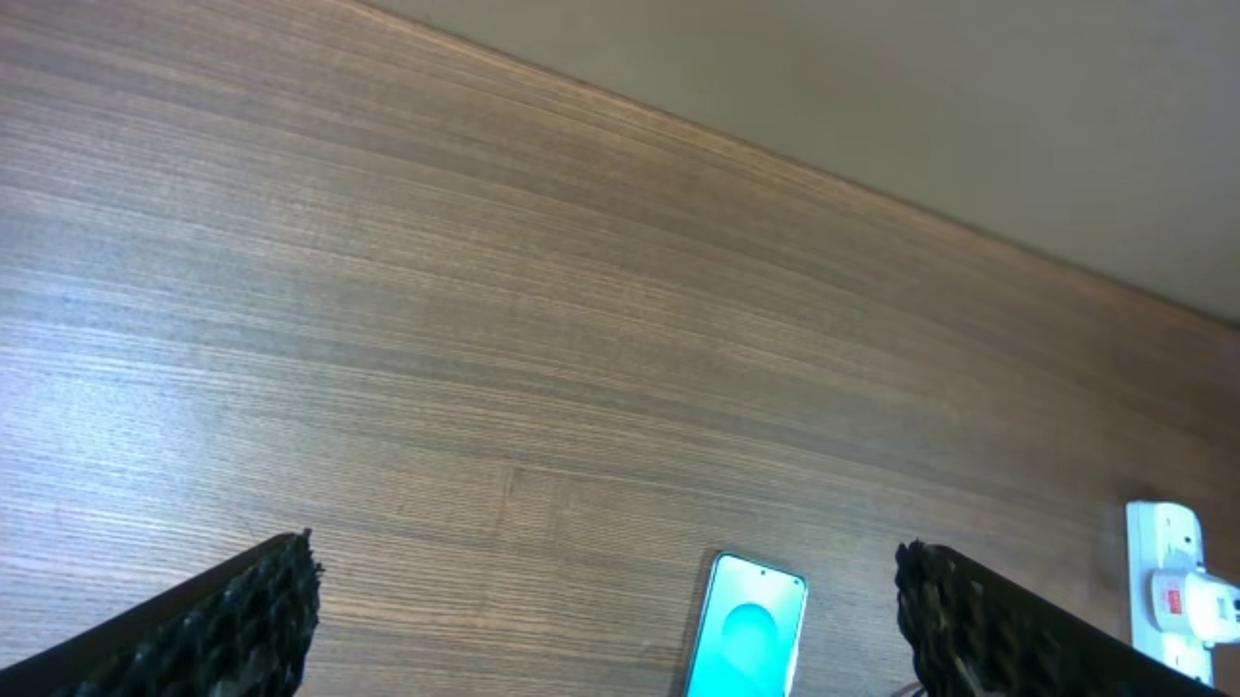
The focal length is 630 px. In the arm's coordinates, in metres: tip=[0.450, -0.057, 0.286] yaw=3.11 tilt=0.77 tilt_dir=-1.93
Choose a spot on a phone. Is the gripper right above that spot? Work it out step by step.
Phone: at (743, 665)
Where the gripper would land: (463, 531)
Error right in the picture ≈ 0.181 m
Error up in the picture ≈ -0.081 m
Picture right, in the arm's axes = (cos(yaw), sin(yaw)) = (cos(3.11), sin(3.11)) = (-1.000, 0.032)
Picture up, in the arm's axes = (-sin(yaw), cos(yaw)) = (-0.032, -1.000)
Move = error right * picture right + error up * picture up = 0.181 * (-1.000, 0.032) + (-0.081) * (-0.032, -1.000) = (-0.178, 0.087) m
New position = tip + move = (0.450, -0.057) + (-0.178, 0.087) = (0.272, 0.030) m
Distance to move = sqrt((-0.178)^2 + 0.087^2) = 0.198 m
Lined up (within 0.02 m)? 0.198 >= 0.02, so no
